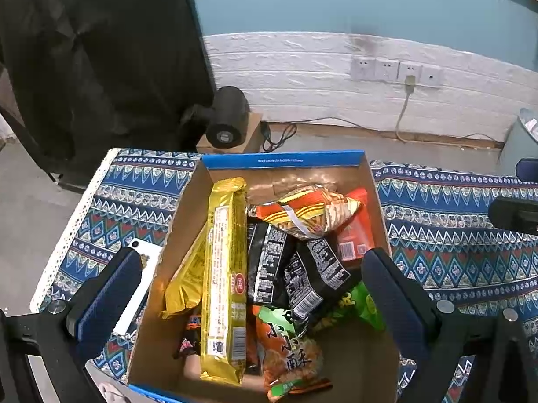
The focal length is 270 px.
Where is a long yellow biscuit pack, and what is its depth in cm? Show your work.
Location: (226, 271)
Edges: (202, 280), (246, 281)
Apparent span = sqrt((246 - 202)^2 + (281 - 280)^2) = 44 px
Actual span: about 4.2 cm
Distance from the camera = focal length * actual span / apparent span = 270 * 4.2 / 44 = 25.8 cm
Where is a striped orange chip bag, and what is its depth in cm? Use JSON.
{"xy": [309, 212], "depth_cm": 24.6}
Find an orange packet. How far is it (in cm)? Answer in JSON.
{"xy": [287, 359], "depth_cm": 21.4}
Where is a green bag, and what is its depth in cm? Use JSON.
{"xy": [362, 308], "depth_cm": 22.4}
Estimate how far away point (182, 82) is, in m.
0.777
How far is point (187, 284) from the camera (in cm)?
24.5
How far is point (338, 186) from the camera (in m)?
0.367
